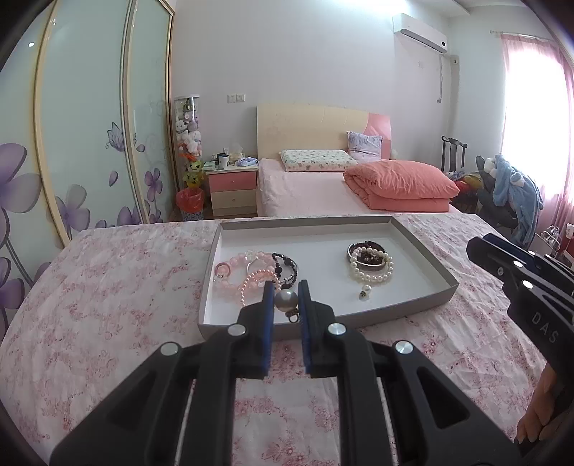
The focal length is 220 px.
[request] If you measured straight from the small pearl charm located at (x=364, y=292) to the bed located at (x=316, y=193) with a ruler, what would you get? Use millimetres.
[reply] 1182 millimeters
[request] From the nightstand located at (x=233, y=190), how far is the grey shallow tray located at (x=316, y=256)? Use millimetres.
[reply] 1732 millimeters
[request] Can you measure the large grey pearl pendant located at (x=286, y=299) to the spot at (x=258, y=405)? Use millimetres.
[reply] 122 millimeters
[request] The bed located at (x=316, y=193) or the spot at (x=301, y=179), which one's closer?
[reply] The bed located at (x=316, y=193)
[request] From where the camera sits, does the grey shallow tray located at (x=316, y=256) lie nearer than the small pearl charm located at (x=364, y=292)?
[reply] No
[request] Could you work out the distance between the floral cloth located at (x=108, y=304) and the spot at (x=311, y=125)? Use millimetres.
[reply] 2205 millimeters
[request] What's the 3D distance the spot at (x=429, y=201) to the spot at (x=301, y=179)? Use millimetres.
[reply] 929 millimeters
